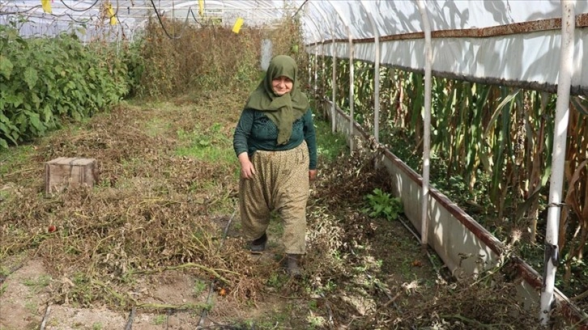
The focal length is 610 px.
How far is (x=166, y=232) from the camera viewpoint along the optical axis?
4266mm

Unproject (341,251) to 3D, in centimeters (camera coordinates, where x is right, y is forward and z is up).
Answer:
(36, 464, -66)

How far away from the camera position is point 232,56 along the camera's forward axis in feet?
47.5

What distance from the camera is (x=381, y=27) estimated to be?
21.5 ft

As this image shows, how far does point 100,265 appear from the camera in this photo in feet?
13.5

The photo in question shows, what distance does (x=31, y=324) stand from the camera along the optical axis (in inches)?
132

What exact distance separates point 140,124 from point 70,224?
5839mm

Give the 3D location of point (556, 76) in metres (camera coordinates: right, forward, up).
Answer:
(1.16, 2.68, 0.39)

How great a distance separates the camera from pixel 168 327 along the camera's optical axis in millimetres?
3355

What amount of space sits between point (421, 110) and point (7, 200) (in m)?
4.17

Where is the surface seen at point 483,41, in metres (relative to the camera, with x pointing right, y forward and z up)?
(1.14, 3.63, 0.74)

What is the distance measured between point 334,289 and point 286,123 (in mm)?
1135

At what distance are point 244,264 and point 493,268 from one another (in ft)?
5.29

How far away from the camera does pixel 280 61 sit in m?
3.96

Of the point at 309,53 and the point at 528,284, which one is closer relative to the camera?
the point at 528,284

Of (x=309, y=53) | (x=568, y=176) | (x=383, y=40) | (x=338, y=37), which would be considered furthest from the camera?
(x=309, y=53)

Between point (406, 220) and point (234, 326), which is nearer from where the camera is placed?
point (234, 326)

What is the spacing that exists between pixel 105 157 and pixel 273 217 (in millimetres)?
2619

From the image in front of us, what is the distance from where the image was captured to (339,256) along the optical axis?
4.52 m

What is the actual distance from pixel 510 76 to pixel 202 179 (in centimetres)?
392

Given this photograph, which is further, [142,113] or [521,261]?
[142,113]

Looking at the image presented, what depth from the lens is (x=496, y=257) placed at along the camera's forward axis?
130 inches

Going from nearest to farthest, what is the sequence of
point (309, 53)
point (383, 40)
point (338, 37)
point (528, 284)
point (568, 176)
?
point (528, 284) → point (568, 176) → point (383, 40) → point (338, 37) → point (309, 53)
